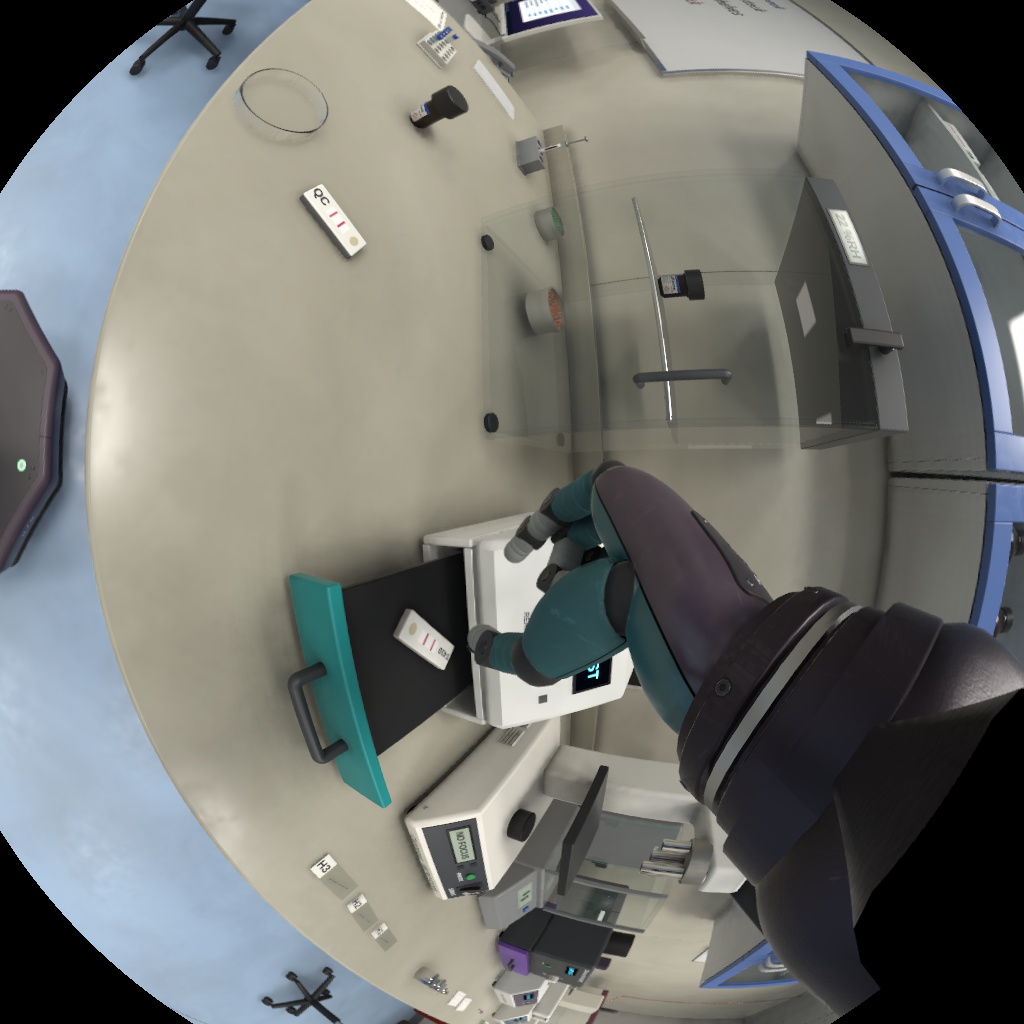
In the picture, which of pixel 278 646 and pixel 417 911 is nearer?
pixel 278 646

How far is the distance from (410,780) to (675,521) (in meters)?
0.357

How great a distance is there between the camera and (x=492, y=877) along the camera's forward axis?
0.938ft

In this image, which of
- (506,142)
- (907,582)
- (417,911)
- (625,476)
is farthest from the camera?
(506,142)

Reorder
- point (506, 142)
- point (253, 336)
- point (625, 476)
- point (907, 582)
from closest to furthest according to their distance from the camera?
point (625, 476) → point (253, 336) → point (907, 582) → point (506, 142)

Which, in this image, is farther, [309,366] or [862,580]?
[862,580]

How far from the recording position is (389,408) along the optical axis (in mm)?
278

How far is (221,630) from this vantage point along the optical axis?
154 mm

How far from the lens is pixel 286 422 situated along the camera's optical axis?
7.70 inches

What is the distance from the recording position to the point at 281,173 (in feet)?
0.467

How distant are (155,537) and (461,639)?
26.8cm

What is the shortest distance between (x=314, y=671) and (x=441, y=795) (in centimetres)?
23.7

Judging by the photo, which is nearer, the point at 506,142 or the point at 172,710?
the point at 172,710

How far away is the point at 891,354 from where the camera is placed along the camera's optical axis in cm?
18.3

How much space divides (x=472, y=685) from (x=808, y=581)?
2.048 feet

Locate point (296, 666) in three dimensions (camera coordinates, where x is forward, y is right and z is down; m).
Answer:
(0.198, -0.144, 0.103)

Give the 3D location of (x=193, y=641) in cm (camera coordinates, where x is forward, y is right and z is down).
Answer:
(13.7, -17.6, 7.1)

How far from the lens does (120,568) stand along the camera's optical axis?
10.2 centimetres

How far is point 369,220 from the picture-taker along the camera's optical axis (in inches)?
8.96

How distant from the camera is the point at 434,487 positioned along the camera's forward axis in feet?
1.092

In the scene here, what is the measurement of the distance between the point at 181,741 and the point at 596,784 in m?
0.401

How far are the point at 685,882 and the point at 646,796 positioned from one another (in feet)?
0.443

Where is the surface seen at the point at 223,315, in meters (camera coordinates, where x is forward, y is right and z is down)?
(0.144, -0.170, -0.116)
